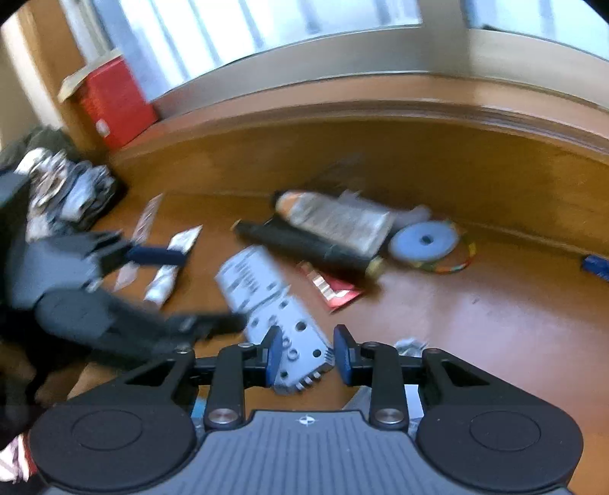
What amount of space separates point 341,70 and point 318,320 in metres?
0.278

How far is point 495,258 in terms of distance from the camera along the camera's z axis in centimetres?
17.5

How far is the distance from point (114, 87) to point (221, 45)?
0.779 ft

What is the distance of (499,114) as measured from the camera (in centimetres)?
13.2

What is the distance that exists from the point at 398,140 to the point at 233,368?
17.7 centimetres

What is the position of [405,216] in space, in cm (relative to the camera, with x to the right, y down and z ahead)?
(7.4, -3.6, 20.4)

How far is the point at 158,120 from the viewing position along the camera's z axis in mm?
515

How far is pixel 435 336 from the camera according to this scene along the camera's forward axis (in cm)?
15.7

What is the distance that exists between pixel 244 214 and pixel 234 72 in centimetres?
24.4

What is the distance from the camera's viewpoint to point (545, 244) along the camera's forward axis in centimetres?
16.3

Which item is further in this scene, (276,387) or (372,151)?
(372,151)

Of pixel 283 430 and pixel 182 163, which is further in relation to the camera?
pixel 182 163

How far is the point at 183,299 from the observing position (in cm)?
24.2

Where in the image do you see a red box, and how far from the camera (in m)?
(114,103), 0.412 m

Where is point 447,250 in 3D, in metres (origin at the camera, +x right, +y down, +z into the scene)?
(0.101, -0.010, 0.188)

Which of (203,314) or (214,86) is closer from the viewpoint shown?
(203,314)

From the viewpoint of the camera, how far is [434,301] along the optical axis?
0.562 feet

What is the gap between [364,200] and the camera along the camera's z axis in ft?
0.731
